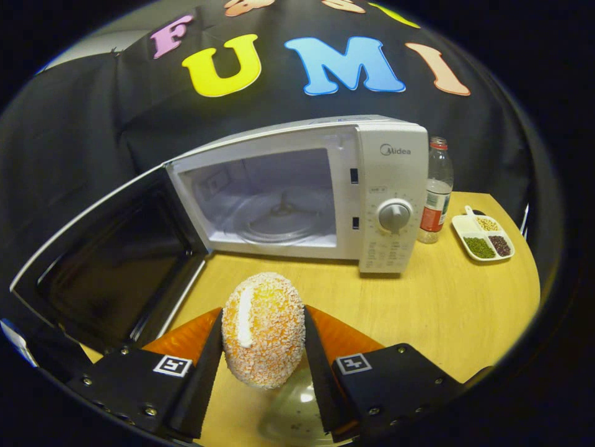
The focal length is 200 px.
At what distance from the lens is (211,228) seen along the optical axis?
360mm

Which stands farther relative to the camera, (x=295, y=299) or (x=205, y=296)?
(x=205, y=296)

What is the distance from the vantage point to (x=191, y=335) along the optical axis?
8.4cm

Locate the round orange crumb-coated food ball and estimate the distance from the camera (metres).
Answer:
(263, 329), 0.099 metres

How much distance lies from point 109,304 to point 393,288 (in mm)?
416

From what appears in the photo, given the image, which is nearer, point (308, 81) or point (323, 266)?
point (323, 266)

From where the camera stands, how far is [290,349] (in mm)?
96

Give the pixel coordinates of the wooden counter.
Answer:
[453,310]

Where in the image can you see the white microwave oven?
(298,192)

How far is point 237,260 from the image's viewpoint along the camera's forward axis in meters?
0.367

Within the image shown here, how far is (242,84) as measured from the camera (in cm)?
49.3

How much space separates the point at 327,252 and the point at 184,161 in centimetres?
28.5

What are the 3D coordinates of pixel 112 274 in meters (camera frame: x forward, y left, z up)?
(0.164, 0.235, -0.076)

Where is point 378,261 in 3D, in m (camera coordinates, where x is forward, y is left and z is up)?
(0.279, -0.124, -0.062)

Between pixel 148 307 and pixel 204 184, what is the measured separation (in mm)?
271

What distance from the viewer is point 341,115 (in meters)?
0.531

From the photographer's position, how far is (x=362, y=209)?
0.814 feet

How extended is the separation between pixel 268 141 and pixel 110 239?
0.249 meters

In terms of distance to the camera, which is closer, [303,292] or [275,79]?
[303,292]

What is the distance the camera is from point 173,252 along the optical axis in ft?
0.964
